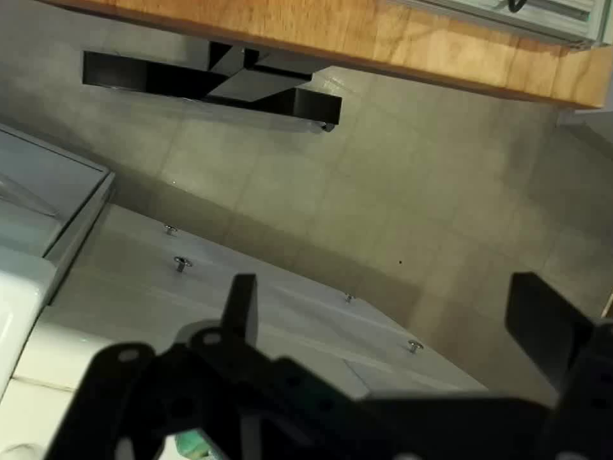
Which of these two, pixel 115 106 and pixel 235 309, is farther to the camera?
pixel 115 106

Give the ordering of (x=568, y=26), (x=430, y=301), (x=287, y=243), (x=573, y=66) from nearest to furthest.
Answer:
(x=568, y=26) → (x=573, y=66) → (x=287, y=243) → (x=430, y=301)

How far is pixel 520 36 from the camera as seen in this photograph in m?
0.462

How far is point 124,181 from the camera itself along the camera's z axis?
4.197ft

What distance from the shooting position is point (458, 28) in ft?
1.450

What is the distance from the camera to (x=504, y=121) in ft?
5.411

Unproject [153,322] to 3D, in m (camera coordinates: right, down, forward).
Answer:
(-0.153, 0.093, 0.465)

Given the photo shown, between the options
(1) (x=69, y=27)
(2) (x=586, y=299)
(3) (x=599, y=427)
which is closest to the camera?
(3) (x=599, y=427)

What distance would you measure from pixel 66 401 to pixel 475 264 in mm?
1578

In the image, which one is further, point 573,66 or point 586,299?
point 586,299

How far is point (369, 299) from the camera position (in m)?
1.600

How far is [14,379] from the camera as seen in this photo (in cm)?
35.1

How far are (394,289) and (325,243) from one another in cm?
31.5

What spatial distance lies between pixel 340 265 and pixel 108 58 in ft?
2.946

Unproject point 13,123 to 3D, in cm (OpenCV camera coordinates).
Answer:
(-73.0, -26.5, 115.5)

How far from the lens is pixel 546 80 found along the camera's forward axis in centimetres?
48.0

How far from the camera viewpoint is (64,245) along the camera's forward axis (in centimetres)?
45.4

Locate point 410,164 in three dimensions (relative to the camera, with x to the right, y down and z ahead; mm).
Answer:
(346, -217, 1561)

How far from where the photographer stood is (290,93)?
1247 mm

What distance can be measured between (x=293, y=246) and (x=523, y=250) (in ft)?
2.982

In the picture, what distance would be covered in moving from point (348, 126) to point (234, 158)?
37.4 cm

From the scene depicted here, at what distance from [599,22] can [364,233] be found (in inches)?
44.32

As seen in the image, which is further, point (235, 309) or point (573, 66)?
point (573, 66)
